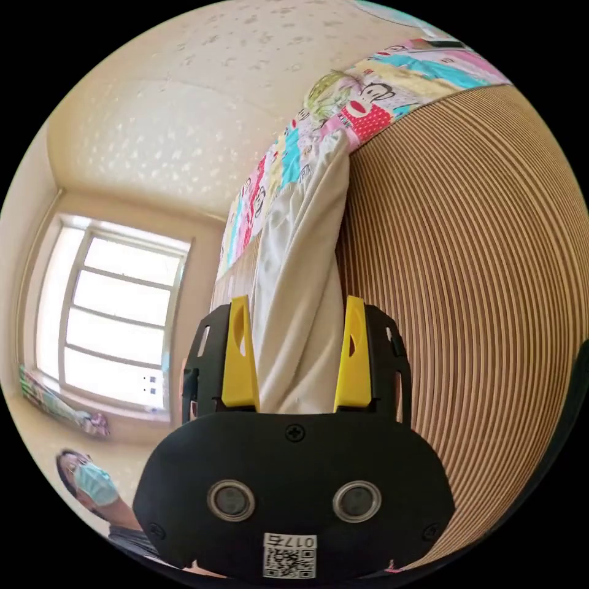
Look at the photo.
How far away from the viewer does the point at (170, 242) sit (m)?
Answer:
1.427 m
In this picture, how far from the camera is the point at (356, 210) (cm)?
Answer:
26.5 cm
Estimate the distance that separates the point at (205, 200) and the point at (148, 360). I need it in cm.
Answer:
158.4 cm
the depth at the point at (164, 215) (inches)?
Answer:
52.1 in
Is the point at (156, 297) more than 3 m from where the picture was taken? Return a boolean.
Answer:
false
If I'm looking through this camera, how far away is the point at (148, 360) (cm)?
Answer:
122.3 cm
